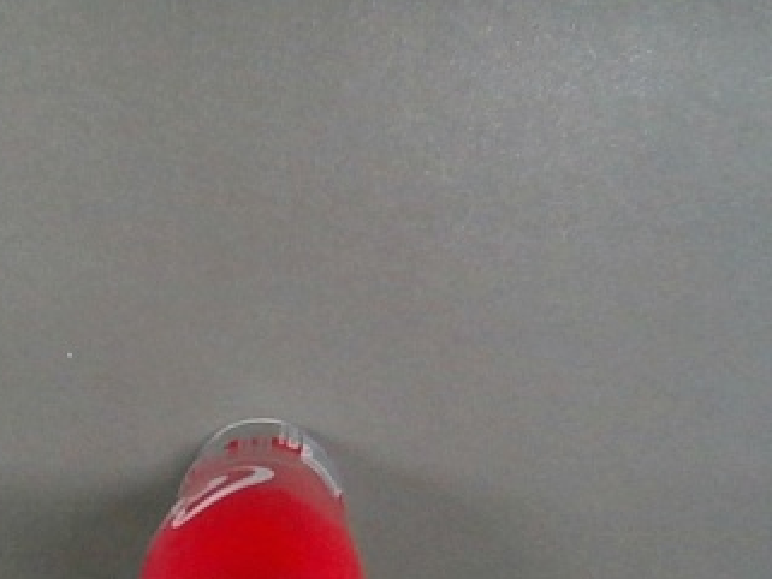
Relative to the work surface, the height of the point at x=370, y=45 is 0 centimeters.
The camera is 31 centimeters above the work surface.
